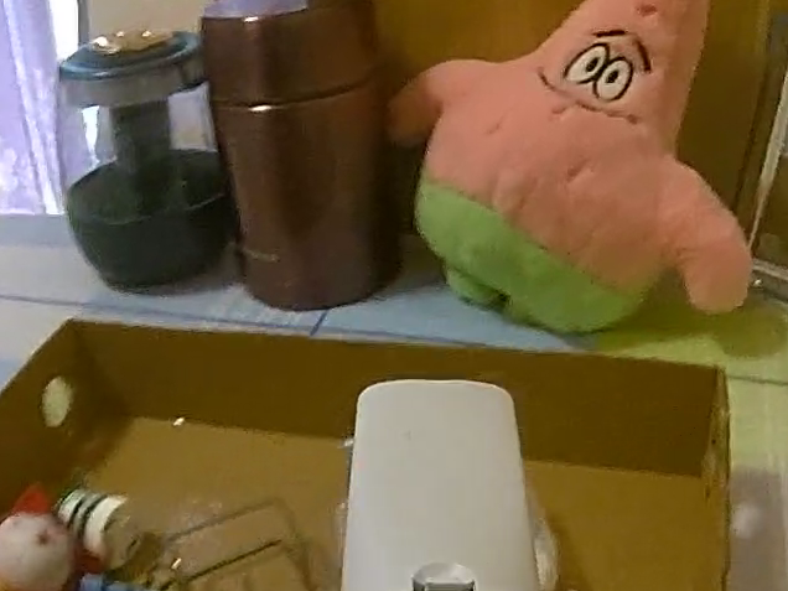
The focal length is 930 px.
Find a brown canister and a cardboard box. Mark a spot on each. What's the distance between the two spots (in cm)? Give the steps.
Brown canister: pixel (291, 56), depth ≈ 50.0 cm
Cardboard box: pixel (187, 420), depth ≈ 48.5 cm
Gap in the image plane ≈ 21.4 cm
Depth gap = 50.0 − 48.5 = 1.5 cm
Straight-line distance = √(gap in the image plane² + depth gap²) = √(21.4² + 1.5²) = 21.5 cm
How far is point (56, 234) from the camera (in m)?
0.694
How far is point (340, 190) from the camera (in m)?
0.549
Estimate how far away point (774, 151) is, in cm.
52.5
